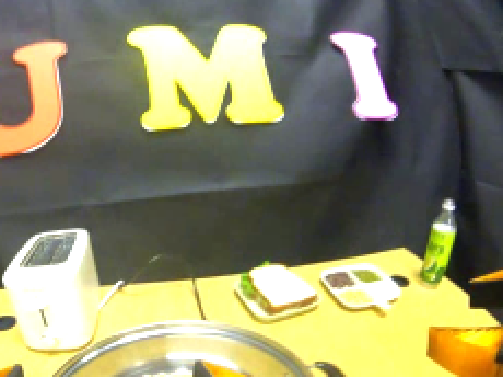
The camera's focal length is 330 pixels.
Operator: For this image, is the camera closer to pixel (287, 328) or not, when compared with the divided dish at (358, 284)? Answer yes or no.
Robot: Yes
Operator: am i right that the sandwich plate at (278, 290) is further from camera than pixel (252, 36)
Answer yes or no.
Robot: No
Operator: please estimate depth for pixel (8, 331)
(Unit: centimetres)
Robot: ~38.5 cm
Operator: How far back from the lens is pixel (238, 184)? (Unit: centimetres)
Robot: ~75.6 cm
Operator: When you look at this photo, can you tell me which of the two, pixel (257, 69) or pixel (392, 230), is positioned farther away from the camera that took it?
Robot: Pixel (392, 230)
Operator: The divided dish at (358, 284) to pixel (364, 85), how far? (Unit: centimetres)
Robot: ~58.8 cm
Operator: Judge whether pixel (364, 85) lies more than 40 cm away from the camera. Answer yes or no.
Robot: Yes
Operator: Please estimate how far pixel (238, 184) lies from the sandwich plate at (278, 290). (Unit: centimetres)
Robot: ~29.4 cm
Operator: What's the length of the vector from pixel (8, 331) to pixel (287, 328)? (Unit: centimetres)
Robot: ~48.8 cm
